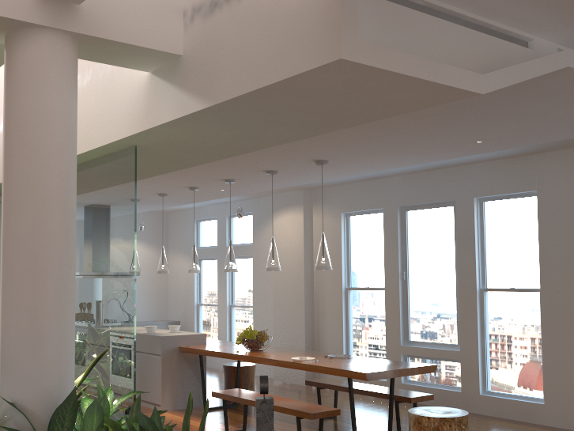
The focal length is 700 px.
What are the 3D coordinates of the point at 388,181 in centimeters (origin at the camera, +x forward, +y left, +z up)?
(878, -125, 42)

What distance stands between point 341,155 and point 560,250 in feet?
8.25

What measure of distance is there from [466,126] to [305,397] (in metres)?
4.71

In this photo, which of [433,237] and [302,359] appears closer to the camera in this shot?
[302,359]

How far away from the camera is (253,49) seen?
3061 millimetres

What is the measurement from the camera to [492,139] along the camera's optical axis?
5.57m

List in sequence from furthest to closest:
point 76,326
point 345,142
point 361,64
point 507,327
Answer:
point 507,327 → point 345,142 → point 76,326 → point 361,64

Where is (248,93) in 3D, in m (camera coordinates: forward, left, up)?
(3.10, 0.17, 0.54)

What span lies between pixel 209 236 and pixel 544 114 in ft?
25.8

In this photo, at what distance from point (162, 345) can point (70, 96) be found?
197 inches

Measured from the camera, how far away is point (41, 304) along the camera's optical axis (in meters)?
2.97

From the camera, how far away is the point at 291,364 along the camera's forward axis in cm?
638

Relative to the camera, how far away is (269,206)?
1058 cm

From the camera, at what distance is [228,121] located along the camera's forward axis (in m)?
3.62

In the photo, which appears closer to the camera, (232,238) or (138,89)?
(138,89)

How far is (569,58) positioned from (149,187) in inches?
207

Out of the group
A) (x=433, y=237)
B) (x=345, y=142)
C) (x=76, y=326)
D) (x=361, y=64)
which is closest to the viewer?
(x=361, y=64)

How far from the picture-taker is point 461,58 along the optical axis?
10.9ft

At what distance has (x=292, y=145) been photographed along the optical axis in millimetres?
5644

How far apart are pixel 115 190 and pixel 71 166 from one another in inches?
48.3

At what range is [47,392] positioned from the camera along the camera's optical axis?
2951mm

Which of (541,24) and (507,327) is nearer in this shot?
(541,24)

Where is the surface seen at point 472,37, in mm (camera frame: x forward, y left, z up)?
(3403, -875, 842)
